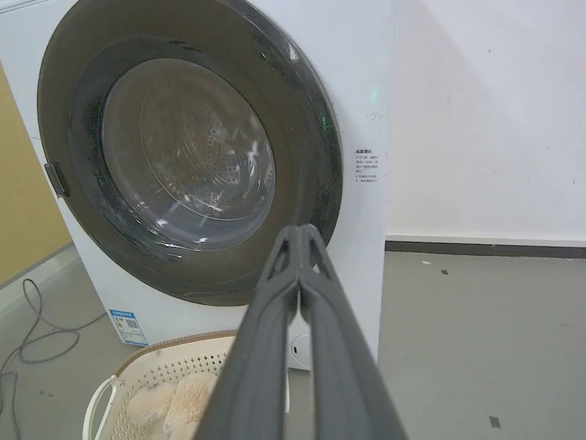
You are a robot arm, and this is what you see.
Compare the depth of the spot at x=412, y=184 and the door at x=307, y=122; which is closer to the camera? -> The door at x=307, y=122 is the nearer one.
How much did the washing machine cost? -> Can't tell from the photo.
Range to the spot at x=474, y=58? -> Around 72.5 cm.
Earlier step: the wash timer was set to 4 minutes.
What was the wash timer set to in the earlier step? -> It was set to 4 minutes.
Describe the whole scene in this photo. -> A white front-loading washing machine with a dark round door stands on a grey floor beside a white wall. In front of it is a light-coloured basket with something soft and pale inside, and a cable lies on the floor to the left. The grey fingers of a gripper reach in from the bottom of the view.
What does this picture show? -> It shows a gripper in front of a white front-loading washing machine, with a basket holding soft, pale items on the floor.
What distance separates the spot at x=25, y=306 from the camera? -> 95.9 cm.
